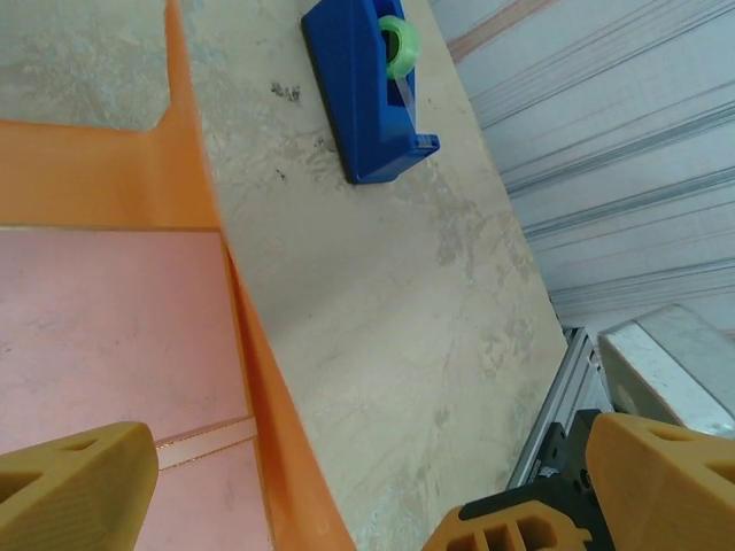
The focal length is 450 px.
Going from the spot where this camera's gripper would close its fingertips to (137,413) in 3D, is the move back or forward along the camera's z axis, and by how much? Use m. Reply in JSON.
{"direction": "forward", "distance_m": 0.069}

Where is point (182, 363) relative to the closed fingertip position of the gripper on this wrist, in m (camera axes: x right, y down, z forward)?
(-0.073, 0.002, 0.084)

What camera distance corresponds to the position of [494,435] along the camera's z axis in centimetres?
46.7

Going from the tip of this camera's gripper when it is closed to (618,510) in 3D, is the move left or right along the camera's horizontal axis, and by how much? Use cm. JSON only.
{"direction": "right", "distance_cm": 4.8}

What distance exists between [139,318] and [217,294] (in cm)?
3.4

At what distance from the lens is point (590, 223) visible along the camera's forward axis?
647 millimetres

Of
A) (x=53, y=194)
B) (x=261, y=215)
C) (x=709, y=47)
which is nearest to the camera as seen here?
(x=53, y=194)

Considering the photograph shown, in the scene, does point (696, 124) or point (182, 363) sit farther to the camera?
point (696, 124)

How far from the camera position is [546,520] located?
138 mm

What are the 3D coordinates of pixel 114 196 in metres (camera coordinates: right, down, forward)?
(-0.136, -0.042, 0.244)

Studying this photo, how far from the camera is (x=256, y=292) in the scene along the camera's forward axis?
0.975ft

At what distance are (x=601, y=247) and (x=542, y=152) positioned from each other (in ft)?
0.539

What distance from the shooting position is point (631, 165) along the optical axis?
23.13 inches

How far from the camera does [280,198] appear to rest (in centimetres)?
32.8

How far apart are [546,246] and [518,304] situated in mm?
173

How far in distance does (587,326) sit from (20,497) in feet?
2.532

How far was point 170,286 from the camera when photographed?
0.182 meters

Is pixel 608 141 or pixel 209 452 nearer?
pixel 209 452

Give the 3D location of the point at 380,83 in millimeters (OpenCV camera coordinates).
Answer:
(14, -148, 349)

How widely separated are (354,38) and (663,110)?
1.387 feet

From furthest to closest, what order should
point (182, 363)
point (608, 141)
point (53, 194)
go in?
point (608, 141) > point (53, 194) > point (182, 363)

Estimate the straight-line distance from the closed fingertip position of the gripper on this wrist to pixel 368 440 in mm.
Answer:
262

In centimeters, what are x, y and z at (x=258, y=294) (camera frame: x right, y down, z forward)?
(-6.9, 1.4, 29.7)

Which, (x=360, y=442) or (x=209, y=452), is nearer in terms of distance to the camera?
(x=209, y=452)

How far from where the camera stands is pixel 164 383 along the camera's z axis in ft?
0.563

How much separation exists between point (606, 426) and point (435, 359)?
34.0 centimetres

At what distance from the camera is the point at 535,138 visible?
2.098ft
